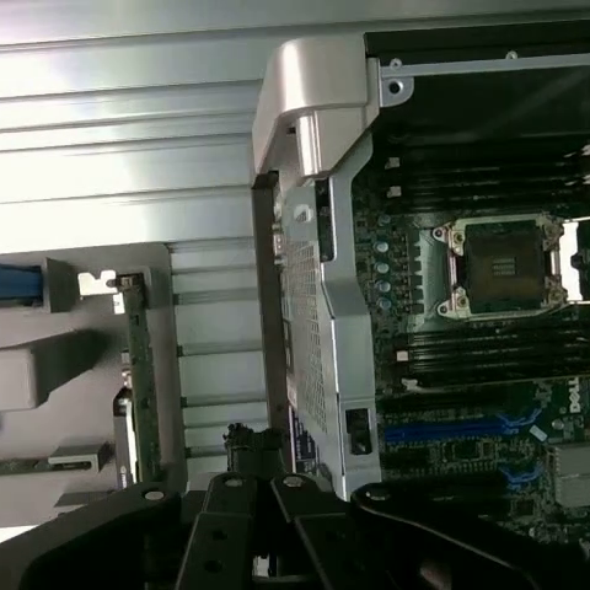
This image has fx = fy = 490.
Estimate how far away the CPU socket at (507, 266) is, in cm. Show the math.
True span ≈ 8.2 cm
Edges: (449, 270), (558, 263)
Apparent span = √((558 − 449)² + (270 − 263)²) = 109 px
Depth = focal length × true span ÷ apparent span = 490 × 8.2 ÷ 109 = 36.9 cm
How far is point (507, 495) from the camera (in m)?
0.360
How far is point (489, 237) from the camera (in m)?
0.355
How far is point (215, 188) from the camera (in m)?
0.370
